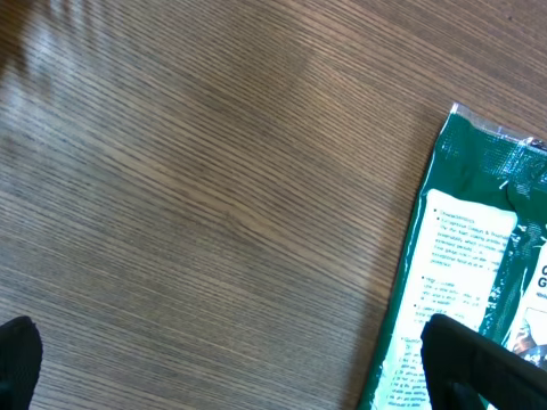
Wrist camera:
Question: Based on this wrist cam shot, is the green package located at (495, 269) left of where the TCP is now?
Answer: No

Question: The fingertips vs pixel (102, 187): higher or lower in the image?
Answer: Lower

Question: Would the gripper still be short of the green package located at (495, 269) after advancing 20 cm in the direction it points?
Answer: No

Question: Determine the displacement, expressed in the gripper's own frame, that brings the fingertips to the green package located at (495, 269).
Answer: Right by 14.6 cm / down by 4.9 cm / forward by 9.7 cm

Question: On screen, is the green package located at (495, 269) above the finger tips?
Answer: Yes

